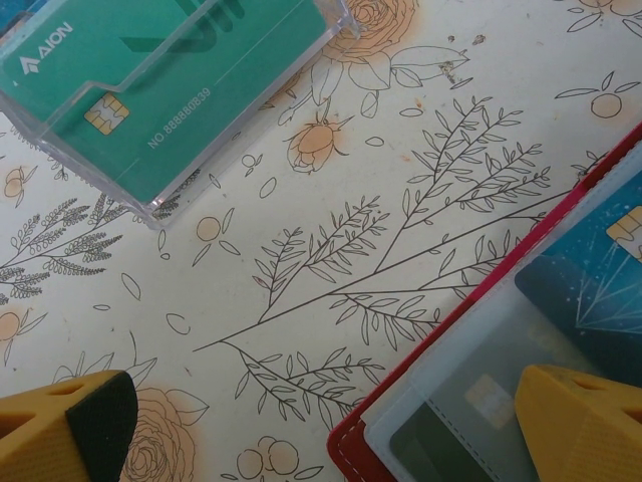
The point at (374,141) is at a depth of 13.3 centimeters.
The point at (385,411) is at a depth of 10.5 centimeters.
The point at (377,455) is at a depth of 10.0 centimeters.
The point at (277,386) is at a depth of 12.0 centimeters.
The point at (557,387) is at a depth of 7.8 centimeters.
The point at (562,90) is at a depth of 12.2 centimeters.
